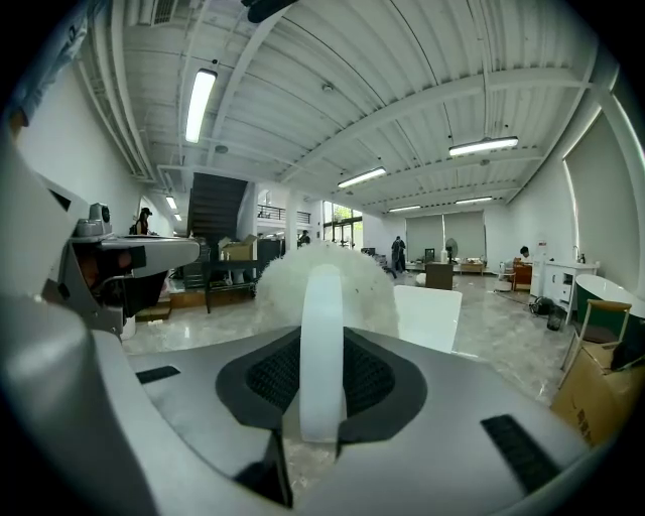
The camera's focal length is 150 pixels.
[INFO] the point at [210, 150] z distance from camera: 2.0 m
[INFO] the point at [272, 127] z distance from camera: 1.9 m
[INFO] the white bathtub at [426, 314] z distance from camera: 0.9 m
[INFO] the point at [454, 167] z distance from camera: 2.4 m
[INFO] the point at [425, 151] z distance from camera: 2.4 m
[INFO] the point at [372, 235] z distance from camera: 6.3 m
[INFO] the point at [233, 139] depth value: 2.1 m
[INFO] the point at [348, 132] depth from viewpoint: 2.0 m
